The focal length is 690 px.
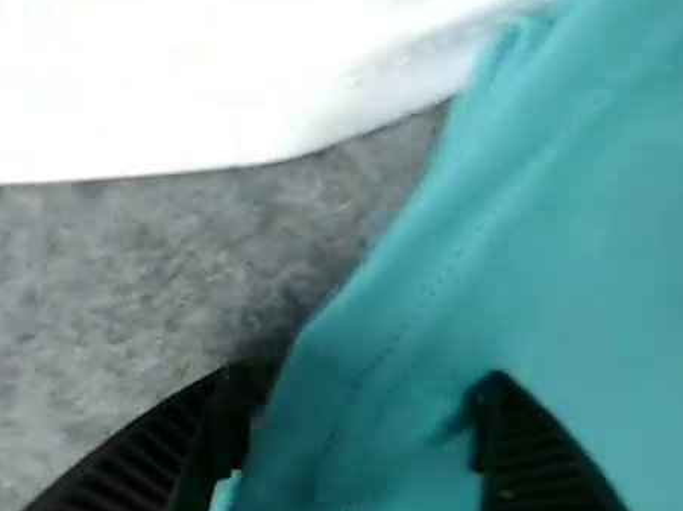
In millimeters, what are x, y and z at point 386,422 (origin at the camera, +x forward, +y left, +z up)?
(123, -8, -30)

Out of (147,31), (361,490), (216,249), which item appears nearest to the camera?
(147,31)

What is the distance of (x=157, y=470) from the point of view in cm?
9.6

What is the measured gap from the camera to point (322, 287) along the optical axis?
0.112 m

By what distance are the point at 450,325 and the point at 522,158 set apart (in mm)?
30

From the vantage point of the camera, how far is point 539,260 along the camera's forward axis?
4.39 inches

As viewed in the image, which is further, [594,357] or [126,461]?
[594,357]

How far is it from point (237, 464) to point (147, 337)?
0.028 metres

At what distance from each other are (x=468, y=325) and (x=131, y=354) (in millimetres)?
57

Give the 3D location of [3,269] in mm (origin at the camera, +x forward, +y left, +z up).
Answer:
(107, 54, -2)

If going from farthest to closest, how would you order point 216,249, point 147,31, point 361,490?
point 361,490
point 216,249
point 147,31

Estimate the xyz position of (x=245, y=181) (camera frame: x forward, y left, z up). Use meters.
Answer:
(0.103, 0.014, 0.011)

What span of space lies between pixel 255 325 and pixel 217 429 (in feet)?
0.061

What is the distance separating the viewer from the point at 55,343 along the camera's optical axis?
0.114m

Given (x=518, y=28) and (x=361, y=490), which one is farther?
(x=361, y=490)

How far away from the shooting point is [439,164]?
0.102 meters

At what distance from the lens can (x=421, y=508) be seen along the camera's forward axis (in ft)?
0.442

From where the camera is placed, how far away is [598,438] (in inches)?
5.09

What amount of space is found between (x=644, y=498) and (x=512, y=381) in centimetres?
4.1

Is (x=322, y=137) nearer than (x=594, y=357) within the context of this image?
Yes

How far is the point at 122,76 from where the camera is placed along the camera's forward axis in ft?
0.295

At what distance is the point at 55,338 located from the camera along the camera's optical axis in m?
0.113

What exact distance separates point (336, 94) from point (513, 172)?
28mm
